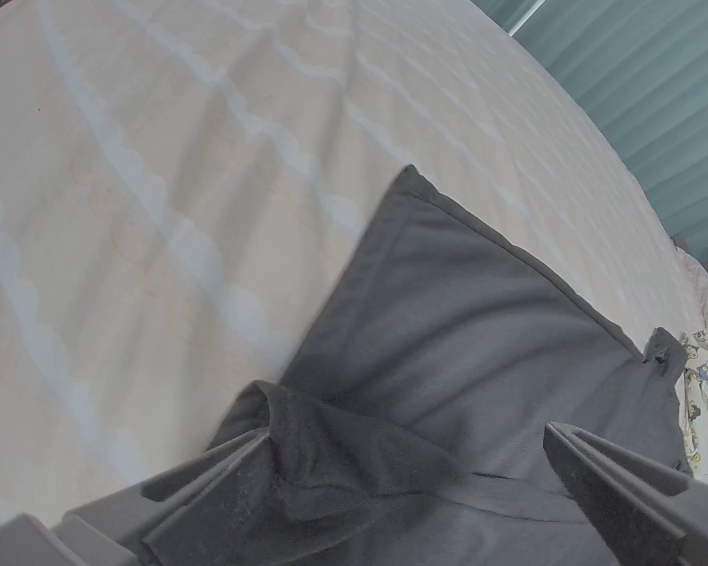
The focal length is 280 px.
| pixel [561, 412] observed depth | 15.1 cm |
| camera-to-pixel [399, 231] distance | 15.9 cm |
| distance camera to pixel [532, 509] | 11.3 cm |
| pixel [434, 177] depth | 20.0 cm |
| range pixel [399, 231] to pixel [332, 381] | 9.0 cm |
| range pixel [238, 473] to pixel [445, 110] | 31.6 cm |
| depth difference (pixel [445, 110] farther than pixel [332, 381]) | 13.5 cm |
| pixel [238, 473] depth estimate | 6.8 cm |
